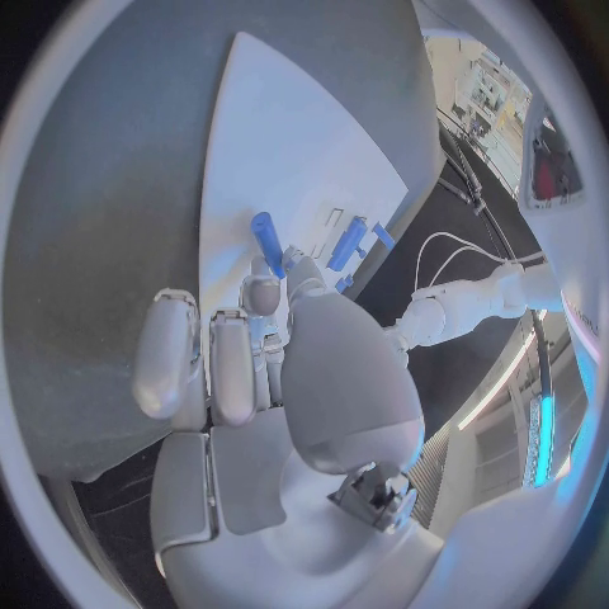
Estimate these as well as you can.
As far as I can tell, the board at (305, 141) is 9.7 centimetres from the camera.
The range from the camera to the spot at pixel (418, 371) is 85.4 centimetres.
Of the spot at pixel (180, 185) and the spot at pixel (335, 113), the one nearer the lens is the spot at pixel (180, 185).
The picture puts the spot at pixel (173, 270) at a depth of 9.9 centimetres.
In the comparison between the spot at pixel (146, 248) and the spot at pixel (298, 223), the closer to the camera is the spot at pixel (146, 248).
